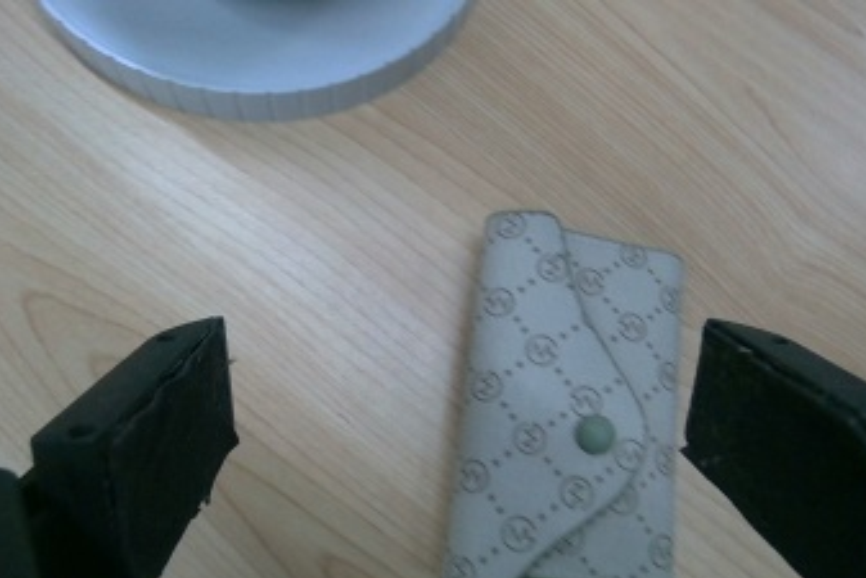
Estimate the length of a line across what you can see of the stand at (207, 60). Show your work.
True size ≈ 11.7 cm
Edge pixels: (80, 60), (433, 60)
Apparent size = 433 - 80 = 353 px
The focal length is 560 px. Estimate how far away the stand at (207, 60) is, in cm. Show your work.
Distance = focal length · true size / apparent size = 560 · 11.7 / 353 = 18.6 cm
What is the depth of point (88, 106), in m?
0.18
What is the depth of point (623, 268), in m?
0.17
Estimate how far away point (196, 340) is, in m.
0.09
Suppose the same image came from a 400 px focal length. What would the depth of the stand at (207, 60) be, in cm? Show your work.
Distance = focal length · true size / apparent size = 400 · 11.7 / 353 = 13.3 cm
